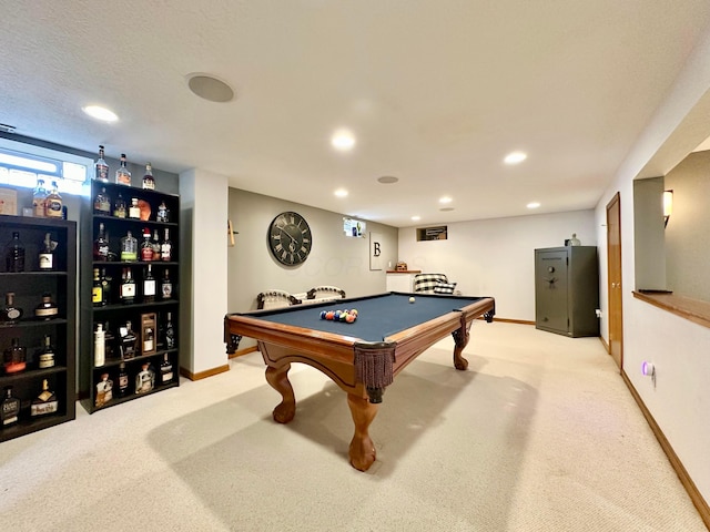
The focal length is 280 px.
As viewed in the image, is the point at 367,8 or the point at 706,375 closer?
the point at 367,8

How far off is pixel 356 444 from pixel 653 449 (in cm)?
186

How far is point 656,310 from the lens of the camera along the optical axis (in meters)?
2.01

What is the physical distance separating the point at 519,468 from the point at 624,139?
257 centimetres

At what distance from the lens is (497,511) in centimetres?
134

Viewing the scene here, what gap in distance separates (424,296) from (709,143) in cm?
313

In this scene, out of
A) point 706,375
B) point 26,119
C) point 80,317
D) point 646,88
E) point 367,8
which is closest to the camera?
point 367,8

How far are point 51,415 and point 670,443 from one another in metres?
4.23

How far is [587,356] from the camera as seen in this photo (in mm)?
3584

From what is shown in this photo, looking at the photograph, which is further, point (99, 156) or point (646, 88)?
point (99, 156)

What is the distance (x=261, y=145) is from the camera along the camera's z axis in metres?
2.43

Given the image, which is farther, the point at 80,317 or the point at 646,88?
the point at 80,317

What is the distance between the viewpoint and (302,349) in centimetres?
169

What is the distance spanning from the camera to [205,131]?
2.17 m

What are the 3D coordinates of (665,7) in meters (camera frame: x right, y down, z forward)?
(1.21, -1.01, 1.12)

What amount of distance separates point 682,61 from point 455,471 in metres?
2.44

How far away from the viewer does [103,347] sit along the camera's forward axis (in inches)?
95.3

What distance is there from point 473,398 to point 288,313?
70.8 inches

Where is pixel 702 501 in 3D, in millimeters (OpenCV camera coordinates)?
(1612, 1092, 1319)

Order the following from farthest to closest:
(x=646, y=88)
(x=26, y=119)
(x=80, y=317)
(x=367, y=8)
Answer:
1. (x=80, y=317)
2. (x=26, y=119)
3. (x=646, y=88)
4. (x=367, y=8)

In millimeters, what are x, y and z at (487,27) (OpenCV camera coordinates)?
(563, -1015, 1209)

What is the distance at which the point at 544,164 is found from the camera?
9.35 feet

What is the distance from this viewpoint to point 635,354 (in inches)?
99.2
